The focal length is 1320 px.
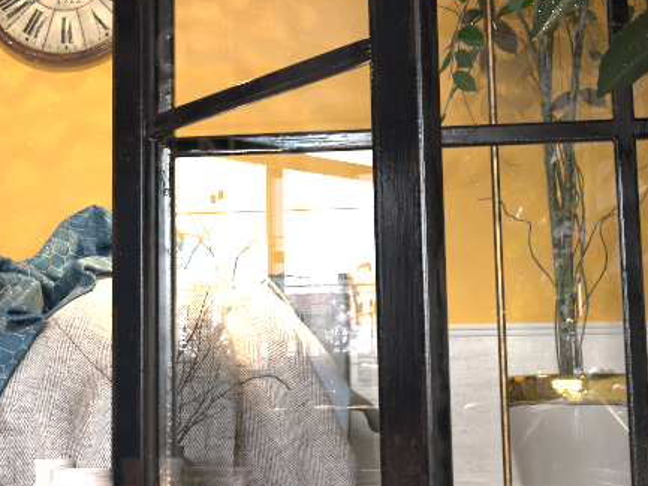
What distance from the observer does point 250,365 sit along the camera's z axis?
1.70 metres

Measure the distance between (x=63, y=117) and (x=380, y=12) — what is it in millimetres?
3342

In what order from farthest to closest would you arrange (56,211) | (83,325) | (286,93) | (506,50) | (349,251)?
(56,211) → (83,325) → (506,50) → (286,93) → (349,251)

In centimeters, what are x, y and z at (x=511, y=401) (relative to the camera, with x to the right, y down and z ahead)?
(26, 22, 188)

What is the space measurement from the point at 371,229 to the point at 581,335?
1.55 ft

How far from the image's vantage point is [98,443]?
7.36 feet

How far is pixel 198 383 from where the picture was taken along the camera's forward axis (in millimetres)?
1786

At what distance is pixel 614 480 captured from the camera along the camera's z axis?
1863 mm

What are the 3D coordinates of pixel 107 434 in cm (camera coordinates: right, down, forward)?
(-37, 33, 224)

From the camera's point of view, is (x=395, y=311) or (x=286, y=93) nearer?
(x=395, y=311)

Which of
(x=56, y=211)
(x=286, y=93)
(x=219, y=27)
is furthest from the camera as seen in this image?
(x=56, y=211)

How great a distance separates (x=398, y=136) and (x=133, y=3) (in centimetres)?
63

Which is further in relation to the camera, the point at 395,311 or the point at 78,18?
the point at 78,18

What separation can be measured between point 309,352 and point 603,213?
0.53m

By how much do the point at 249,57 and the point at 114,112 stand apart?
0.31 meters

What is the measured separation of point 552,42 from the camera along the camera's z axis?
1959 mm

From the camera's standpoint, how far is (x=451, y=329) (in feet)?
6.25

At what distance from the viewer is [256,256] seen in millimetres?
1714

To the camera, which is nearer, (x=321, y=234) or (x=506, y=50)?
(x=321, y=234)

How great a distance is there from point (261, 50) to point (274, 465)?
1.77ft

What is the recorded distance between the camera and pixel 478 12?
197cm

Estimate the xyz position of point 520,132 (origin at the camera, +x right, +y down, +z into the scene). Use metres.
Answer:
(0.28, -0.16, 1.93)

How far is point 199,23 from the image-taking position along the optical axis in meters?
1.85
